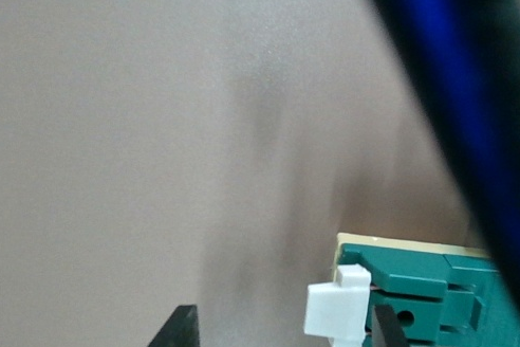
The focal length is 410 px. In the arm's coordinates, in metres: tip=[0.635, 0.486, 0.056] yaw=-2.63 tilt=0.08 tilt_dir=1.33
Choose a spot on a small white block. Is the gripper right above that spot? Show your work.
Small white block: at (335, 317)
Spot straight below the gripper: (296, 267)
Gap right in the image: about 0.021 m
Gap up in the image: about -0.004 m
Image right, in the arm's axes = (cos(yaw), sin(yaw)) = (cos(-2.63), sin(-2.63)) = (-0.872, -0.490)
Image up, in the arm's axes = (-sin(yaw), cos(yaw)) = (0.490, -0.872)
Move = gap right * image right + gap up * image up = 0.021 * (-0.872, -0.490) + (-0.004) * (0.490, -0.872) = (-0.020, -0.007) m
New position = tip + move = (0.635, 0.486) + (-0.020, -0.007) = (0.615, 0.479) m
Distance to move = sqrt((-0.020)^2 + (-0.007)^2) = 0.021 m
Lined up (within 0.02 m)? 0.021 >= 0.02, so no
